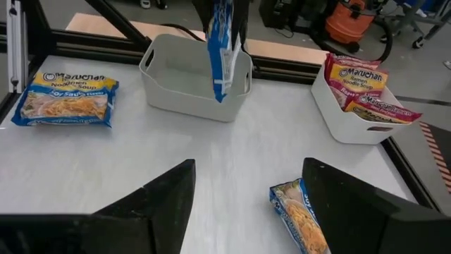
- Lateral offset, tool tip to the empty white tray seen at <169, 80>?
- Left: 13 cm.
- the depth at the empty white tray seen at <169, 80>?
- Roughly 49 cm.
